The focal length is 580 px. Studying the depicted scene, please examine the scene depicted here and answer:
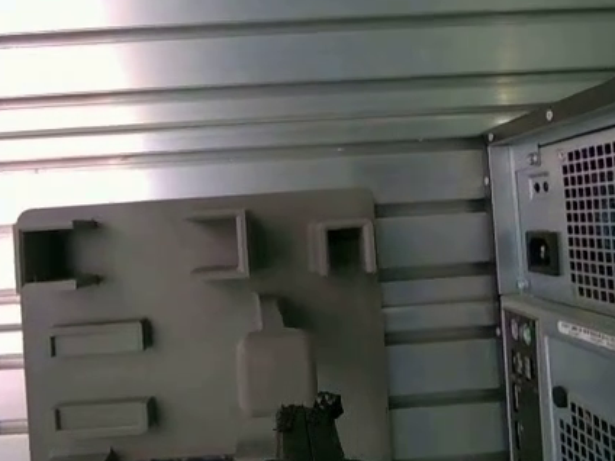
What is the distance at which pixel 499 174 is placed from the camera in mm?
359

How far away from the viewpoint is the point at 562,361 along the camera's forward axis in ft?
0.963

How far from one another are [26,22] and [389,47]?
22.8cm

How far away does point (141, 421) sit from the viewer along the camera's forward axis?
0.333 metres

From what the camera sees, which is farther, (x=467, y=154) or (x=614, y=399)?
(x=467, y=154)

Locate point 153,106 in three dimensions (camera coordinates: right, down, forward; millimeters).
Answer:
(-96, -77, 349)

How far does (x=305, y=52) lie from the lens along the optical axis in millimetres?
356

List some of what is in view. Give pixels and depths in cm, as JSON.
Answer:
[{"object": "raised block", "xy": [274, 366], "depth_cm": 21.2}]

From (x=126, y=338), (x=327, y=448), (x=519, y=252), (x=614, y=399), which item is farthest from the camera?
(x=519, y=252)

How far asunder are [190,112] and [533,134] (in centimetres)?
19.7

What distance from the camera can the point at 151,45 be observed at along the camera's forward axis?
0.348 meters

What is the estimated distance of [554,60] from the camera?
0.371 meters

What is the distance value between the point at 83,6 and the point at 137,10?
0.034 metres

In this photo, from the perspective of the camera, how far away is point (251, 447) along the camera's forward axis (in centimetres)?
34.0

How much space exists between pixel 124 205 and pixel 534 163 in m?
0.240

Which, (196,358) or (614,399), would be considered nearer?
(614,399)

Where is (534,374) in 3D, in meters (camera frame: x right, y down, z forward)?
(0.123, 0.078, 0.324)

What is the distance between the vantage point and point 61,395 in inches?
13.38
